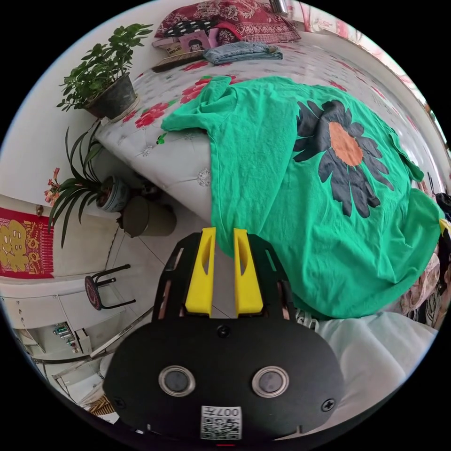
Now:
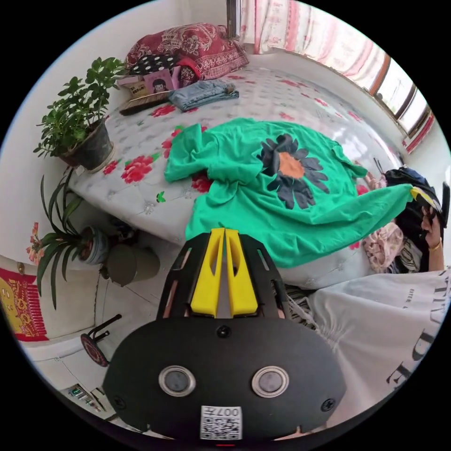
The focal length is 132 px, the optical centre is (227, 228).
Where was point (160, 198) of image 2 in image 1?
[160, 140]
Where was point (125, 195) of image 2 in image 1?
[132, 138]
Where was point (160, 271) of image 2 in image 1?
[175, 232]
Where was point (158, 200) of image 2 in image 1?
[158, 142]
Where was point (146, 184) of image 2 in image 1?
[153, 127]
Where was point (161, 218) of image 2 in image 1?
[154, 160]
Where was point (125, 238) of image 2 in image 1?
[147, 193]
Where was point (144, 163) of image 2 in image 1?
[159, 109]
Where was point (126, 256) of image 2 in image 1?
[140, 209]
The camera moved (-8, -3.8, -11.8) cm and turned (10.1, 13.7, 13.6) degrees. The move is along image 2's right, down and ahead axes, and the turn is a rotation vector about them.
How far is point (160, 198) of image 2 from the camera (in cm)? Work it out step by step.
Match in image 1: (160, 140)
Lens distortion: too large to triangulate
Estimated depth ≈ 37.5 cm
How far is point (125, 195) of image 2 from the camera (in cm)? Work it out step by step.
Match in image 1: (132, 138)
Lens distortion: too large to triangulate
Estimated depth ≈ 38.1 cm
